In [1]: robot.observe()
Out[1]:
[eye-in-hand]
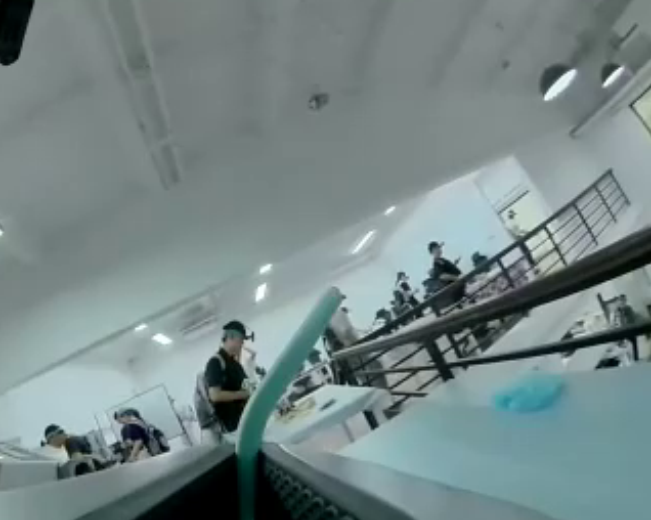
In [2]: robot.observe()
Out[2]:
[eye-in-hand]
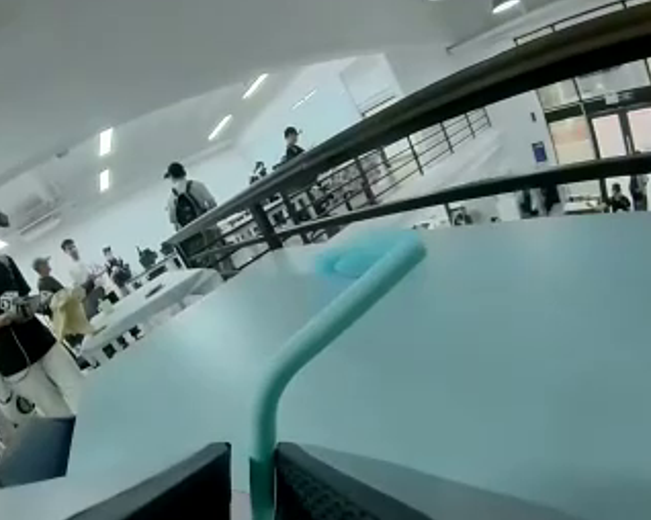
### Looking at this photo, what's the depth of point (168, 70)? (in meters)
around 2.4 m

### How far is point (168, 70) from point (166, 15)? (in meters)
around 0.6 m

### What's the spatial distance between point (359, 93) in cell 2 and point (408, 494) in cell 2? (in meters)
around 6.1 m

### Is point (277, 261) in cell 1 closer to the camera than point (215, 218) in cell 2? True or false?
false

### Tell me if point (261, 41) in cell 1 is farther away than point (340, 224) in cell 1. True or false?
false

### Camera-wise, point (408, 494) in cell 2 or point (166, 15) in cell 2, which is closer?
point (408, 494) in cell 2

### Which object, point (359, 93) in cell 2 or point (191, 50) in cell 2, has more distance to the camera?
point (359, 93) in cell 2

